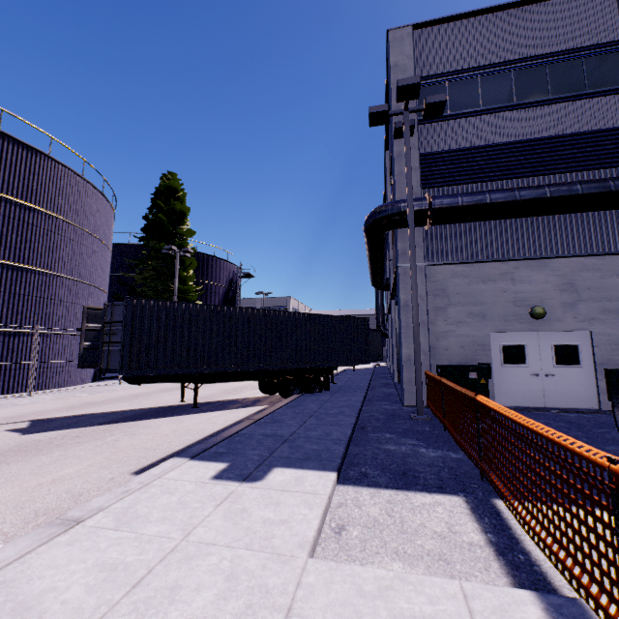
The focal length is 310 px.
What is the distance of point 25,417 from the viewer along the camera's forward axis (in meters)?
9.93

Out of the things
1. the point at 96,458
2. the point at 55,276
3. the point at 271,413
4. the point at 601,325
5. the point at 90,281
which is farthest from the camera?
the point at 90,281

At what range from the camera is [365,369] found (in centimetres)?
2908

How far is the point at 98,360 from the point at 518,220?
15.6m

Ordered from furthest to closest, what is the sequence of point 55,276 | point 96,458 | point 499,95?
point 55,276
point 499,95
point 96,458

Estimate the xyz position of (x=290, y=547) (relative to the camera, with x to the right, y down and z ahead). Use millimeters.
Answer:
(-177, 2234, 2900)

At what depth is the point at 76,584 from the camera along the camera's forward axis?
2.45m

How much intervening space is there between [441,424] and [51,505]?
820cm

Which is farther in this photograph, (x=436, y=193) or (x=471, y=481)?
(x=436, y=193)

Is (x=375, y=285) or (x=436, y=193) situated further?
(x=375, y=285)

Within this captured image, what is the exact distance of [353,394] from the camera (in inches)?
514

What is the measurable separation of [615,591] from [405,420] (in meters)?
6.32

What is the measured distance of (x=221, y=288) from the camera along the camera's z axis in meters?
34.4

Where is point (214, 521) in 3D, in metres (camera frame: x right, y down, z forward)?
(-1.03, 2.30, 3.35)

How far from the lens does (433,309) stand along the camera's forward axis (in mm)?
11227

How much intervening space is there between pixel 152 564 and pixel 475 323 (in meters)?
11.0

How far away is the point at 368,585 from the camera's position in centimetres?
243

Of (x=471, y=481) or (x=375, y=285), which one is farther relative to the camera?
(x=375, y=285)

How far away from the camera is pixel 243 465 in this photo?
16.3 ft

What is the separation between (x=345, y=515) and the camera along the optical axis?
3730mm

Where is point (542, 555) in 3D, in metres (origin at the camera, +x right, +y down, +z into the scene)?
(2.26, 2.39, 3.00)

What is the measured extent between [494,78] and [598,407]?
12.4 m

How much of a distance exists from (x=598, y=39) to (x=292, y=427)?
17.0 m
